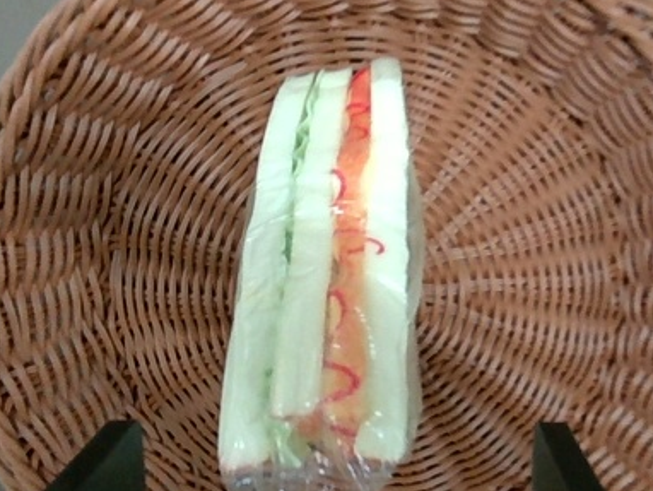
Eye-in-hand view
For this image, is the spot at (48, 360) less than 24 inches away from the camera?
Yes.
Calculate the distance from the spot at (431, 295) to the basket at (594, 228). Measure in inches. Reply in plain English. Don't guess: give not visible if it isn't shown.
Best guess: 2.8 inches.
